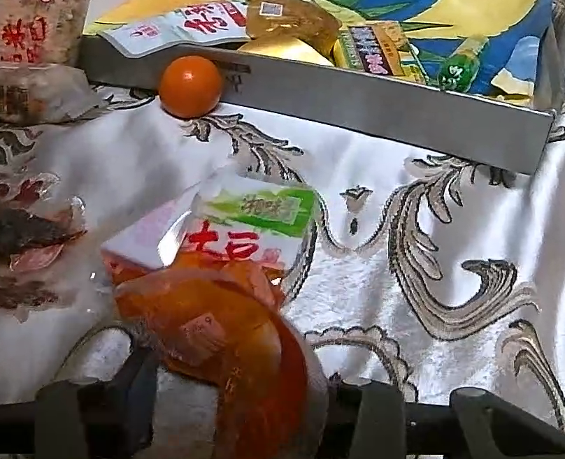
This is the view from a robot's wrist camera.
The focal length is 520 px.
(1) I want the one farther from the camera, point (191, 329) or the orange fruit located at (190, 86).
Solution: orange fruit located at (190, 86)
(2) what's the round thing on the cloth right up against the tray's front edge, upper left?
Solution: a small orange fruit
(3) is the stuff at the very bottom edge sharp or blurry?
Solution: blurry, out of focus
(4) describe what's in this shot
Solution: A dark gripper is at a clear packet of orange-red food with a white and green label on a silver patterned tablecloth, with an orange fruit, other packaged food and a grey-sided tray of snacks behind it.
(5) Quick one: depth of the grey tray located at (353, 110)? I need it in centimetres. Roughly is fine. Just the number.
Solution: 25
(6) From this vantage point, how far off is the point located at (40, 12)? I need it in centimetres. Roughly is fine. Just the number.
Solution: 27
